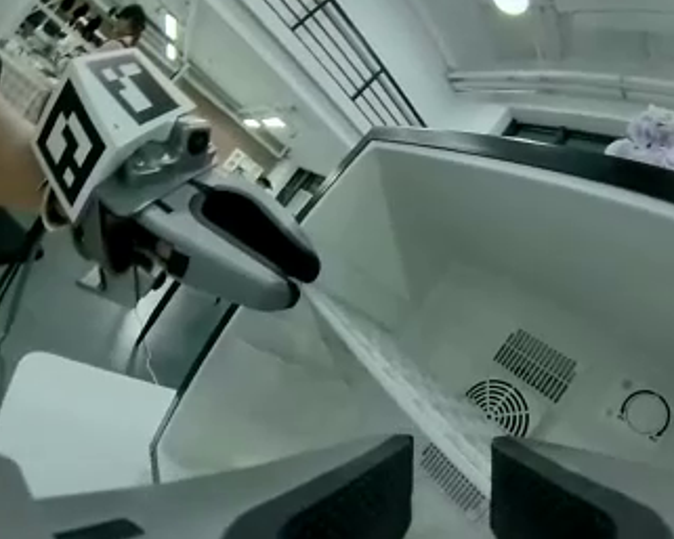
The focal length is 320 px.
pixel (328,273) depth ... 0.35 meters.
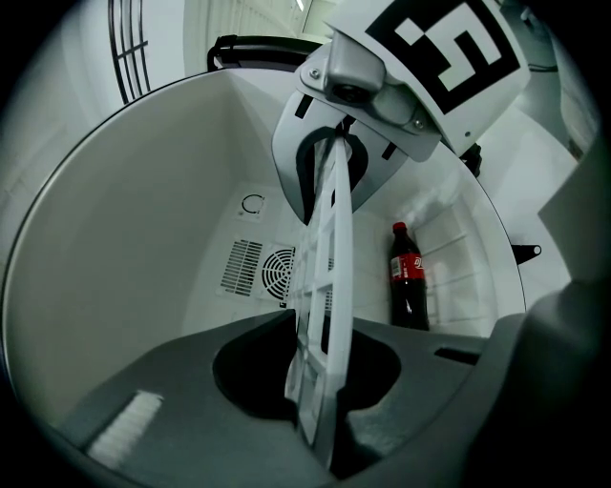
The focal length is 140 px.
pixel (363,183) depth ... 0.11 meters.
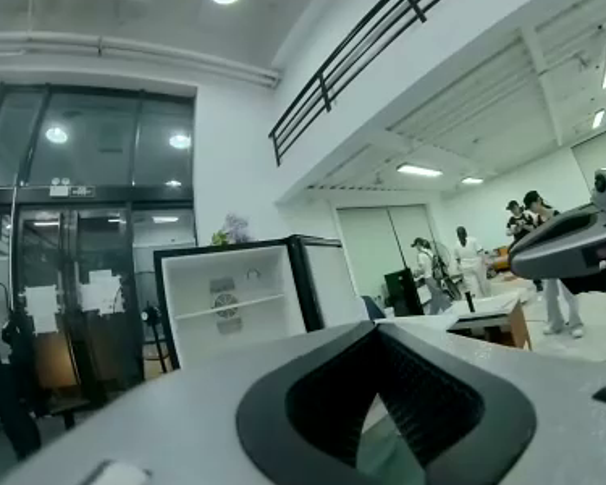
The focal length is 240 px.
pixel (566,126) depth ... 2.50 meters.
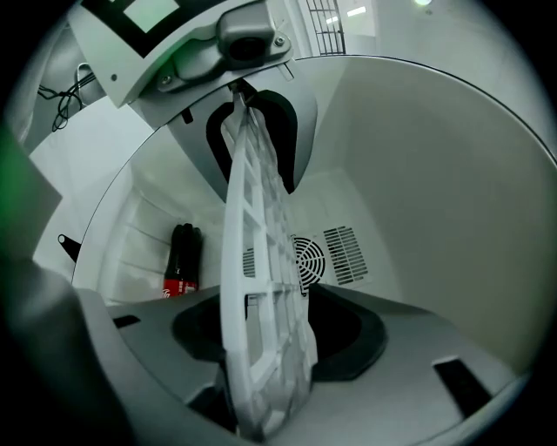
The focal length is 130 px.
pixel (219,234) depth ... 0.27 meters.
